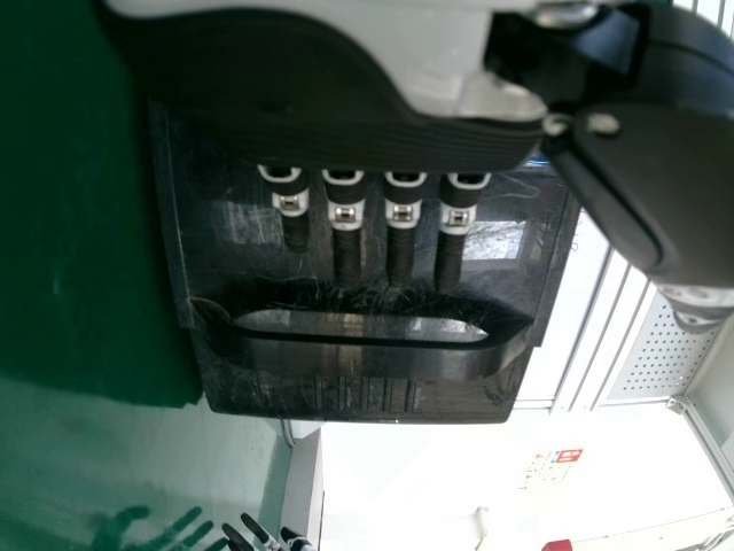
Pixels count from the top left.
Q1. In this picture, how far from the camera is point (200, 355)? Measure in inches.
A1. Around 11.7 inches.

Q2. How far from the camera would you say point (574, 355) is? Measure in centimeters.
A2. The depth is 81.3 centimeters.

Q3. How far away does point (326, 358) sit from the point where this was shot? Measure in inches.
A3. I'd say 9.8 inches.

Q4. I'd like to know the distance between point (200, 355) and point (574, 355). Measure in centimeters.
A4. Estimated: 72.9 centimeters.

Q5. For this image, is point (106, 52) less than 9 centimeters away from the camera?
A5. Nope.

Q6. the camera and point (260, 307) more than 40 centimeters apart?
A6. Nope.

